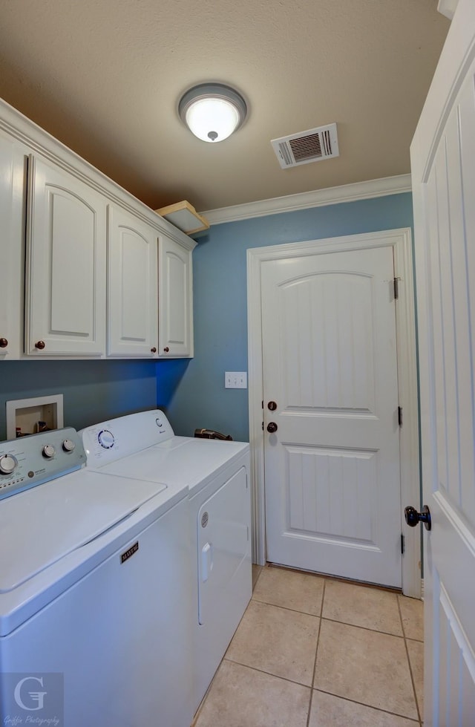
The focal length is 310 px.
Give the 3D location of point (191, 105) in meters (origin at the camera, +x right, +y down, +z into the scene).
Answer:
(-0.18, -1.02, 1.22)

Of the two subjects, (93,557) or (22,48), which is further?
(22,48)

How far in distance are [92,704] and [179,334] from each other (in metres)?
1.67

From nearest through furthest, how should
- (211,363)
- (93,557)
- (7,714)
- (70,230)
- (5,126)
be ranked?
(7,714)
(93,557)
(5,126)
(70,230)
(211,363)

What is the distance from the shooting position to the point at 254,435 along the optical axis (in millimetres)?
2080

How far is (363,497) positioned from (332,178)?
75.5 inches

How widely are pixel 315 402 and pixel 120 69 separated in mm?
1819

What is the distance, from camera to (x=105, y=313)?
4.76ft

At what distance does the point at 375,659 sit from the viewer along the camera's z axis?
1420 millimetres

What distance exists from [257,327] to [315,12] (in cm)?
141

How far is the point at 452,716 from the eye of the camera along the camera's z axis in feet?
2.26

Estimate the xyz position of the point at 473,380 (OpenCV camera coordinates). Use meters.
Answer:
(0.43, 0.03, 0.55)

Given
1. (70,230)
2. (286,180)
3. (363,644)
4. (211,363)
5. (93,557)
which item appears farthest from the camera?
(211,363)

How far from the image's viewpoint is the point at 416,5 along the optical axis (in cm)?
93

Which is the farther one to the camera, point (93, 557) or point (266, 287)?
point (266, 287)

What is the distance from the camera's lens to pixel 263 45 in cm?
104

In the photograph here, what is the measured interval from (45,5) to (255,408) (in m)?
1.92

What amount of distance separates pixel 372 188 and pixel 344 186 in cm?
17

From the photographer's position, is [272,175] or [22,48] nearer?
[22,48]

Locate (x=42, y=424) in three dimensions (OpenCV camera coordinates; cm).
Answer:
(-95, 30, 150)

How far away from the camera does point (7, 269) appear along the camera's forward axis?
1.04m

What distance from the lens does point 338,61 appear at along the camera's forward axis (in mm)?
1095

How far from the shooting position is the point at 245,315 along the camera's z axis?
2.11 meters
